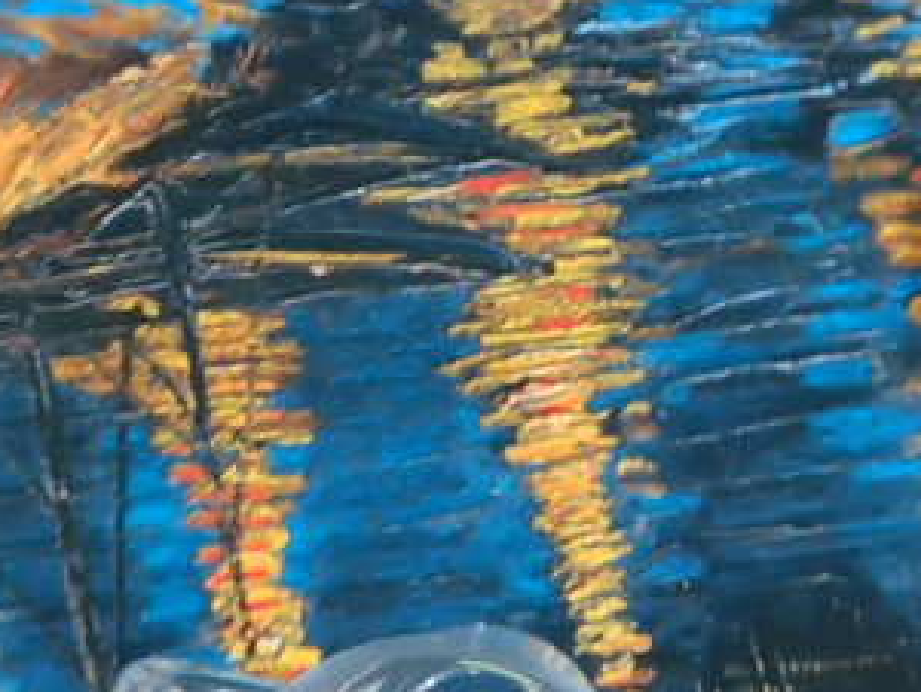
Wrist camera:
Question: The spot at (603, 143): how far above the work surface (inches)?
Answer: 0.0

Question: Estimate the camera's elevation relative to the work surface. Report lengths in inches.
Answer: 17.9

